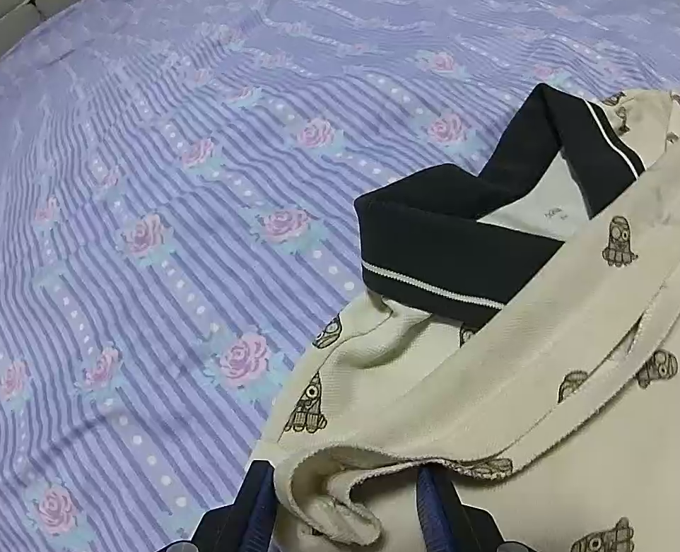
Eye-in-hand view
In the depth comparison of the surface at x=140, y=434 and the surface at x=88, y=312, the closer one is the surface at x=140, y=434.
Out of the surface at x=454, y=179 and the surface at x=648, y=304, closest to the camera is the surface at x=648, y=304.
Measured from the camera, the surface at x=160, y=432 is 143 millimetres away.
